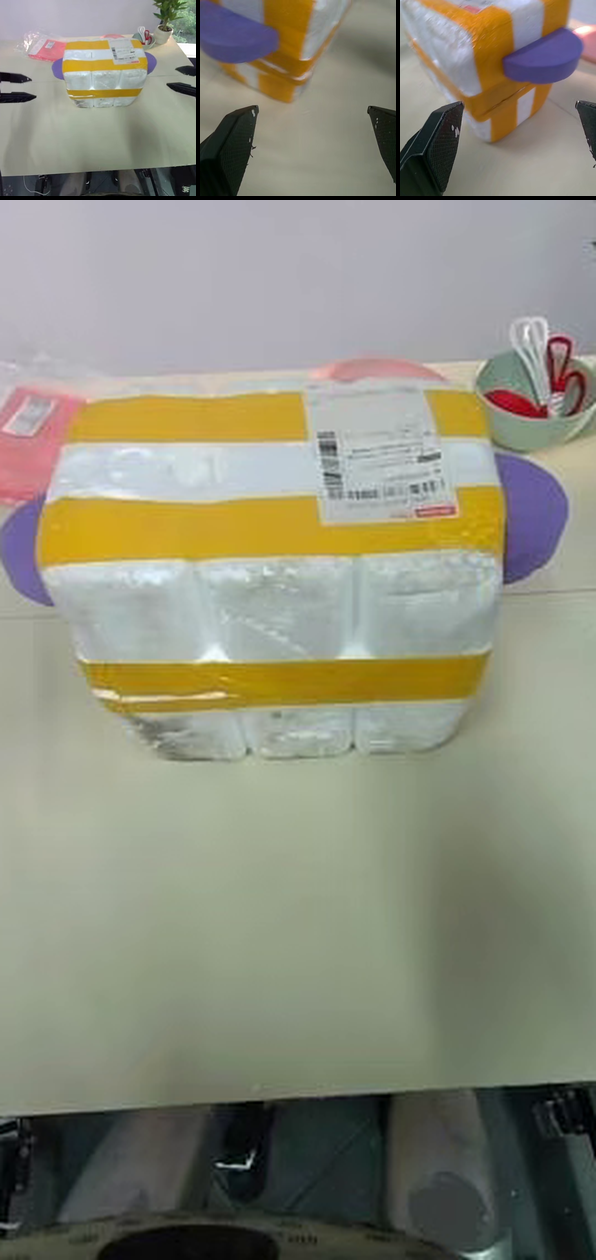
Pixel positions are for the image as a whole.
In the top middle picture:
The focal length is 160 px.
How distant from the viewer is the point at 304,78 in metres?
0.205

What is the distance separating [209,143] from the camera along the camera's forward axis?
0.062 metres

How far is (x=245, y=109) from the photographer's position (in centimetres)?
8.8

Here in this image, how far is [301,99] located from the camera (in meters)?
0.291

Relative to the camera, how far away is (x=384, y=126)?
85 mm

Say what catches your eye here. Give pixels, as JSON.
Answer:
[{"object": "purple handle", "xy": [230, 36]}]

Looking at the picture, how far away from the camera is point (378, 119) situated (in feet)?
0.302

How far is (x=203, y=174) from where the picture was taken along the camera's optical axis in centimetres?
5.7

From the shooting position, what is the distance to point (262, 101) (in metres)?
0.282

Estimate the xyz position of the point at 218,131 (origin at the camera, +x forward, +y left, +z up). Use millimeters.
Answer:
(67, 33, -14)

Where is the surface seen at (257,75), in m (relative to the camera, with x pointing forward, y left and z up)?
(0.242, 0.061, 0.033)
